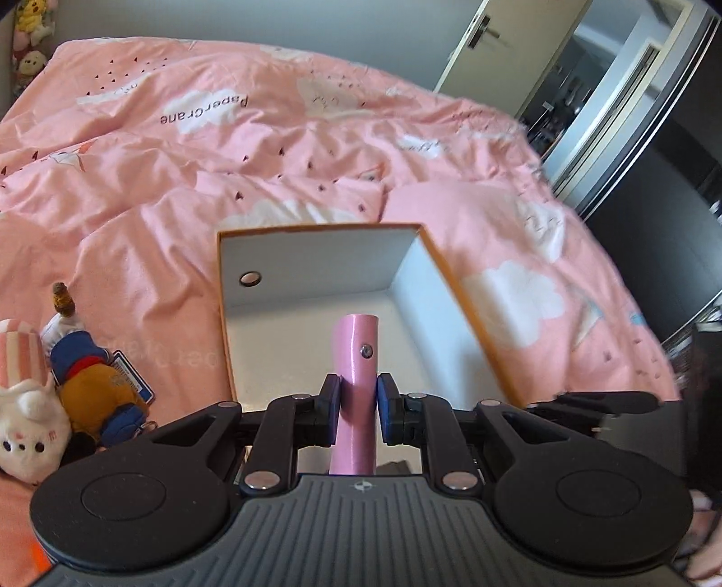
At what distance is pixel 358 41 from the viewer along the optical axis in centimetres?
144.2

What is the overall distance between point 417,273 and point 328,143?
0.348 m

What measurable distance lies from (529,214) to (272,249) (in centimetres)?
53.5

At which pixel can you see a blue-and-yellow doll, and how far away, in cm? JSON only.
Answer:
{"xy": [90, 389], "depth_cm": 18.7}

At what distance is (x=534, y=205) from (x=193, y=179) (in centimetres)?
66.6

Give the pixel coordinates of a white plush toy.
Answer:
[27,434]

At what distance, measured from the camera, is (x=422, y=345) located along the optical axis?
384mm

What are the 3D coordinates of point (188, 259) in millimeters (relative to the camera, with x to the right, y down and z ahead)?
(-186, -46, 325)

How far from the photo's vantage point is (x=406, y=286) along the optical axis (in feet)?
1.313

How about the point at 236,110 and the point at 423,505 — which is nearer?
the point at 423,505

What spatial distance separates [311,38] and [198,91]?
1.324 metres

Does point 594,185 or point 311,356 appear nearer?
point 311,356

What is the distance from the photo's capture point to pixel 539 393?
0.298 metres

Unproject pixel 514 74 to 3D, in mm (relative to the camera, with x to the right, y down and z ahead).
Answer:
(1004, -1508, 1689)

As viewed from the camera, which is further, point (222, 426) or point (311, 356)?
point (311, 356)

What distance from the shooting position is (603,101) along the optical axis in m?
2.007

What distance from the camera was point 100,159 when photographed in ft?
1.104

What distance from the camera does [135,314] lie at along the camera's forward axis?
26.7cm

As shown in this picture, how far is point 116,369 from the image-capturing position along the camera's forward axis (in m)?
0.241
